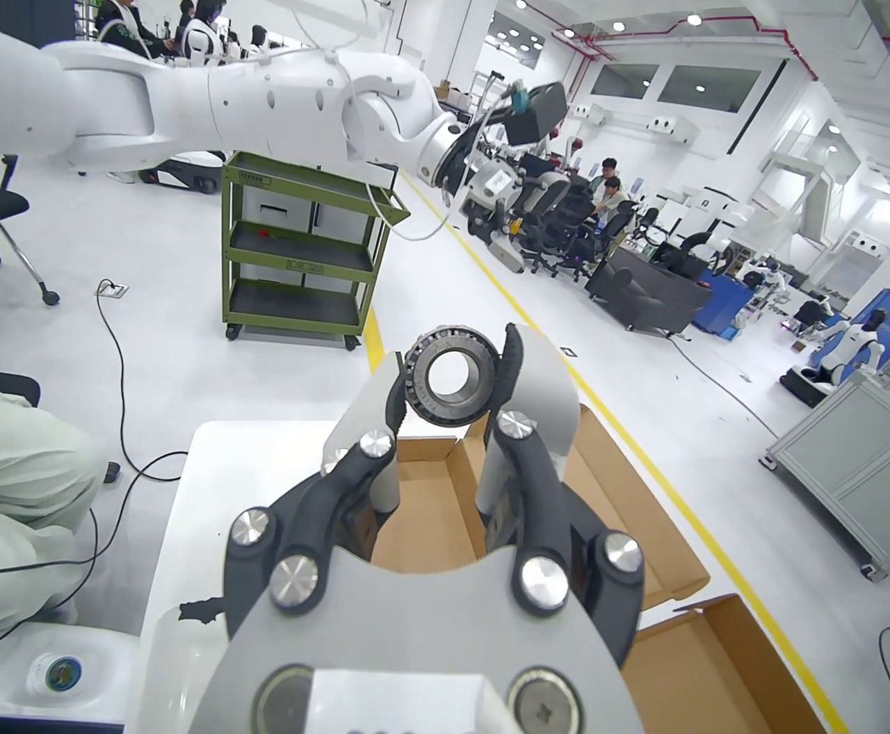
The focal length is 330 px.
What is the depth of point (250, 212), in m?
1.508
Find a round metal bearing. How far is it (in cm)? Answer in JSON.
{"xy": [462, 406], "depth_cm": 12.3}
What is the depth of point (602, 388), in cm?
228.9
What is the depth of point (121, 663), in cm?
43.2
